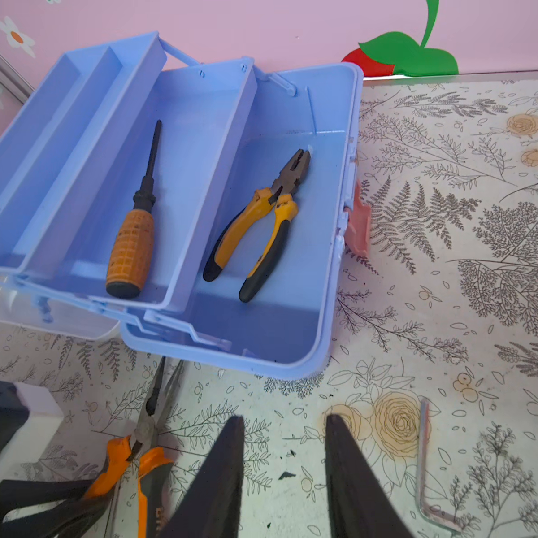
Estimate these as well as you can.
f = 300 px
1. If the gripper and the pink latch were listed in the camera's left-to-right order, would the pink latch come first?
No.
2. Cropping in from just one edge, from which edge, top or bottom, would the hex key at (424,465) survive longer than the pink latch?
Top.
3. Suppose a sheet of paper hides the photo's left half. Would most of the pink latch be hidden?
No.
